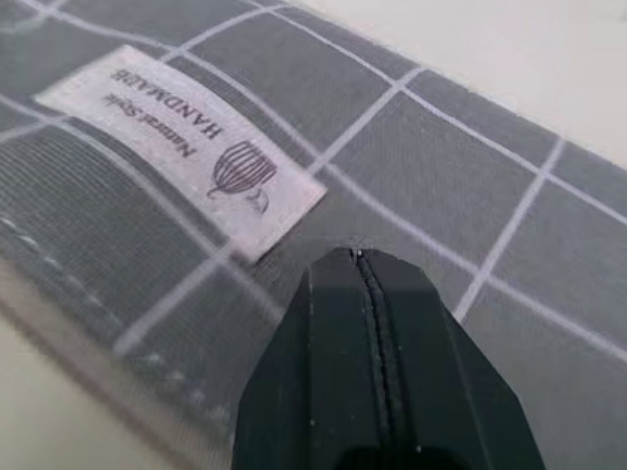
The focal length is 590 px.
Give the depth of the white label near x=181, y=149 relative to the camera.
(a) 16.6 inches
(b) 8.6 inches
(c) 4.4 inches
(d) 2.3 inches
c

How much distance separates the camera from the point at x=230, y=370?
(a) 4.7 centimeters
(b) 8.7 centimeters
b

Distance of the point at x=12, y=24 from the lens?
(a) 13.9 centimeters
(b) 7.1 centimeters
a

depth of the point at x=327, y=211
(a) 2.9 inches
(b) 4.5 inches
b

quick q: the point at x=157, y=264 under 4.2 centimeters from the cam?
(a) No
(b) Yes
a

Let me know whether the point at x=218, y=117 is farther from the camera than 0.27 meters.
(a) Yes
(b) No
b

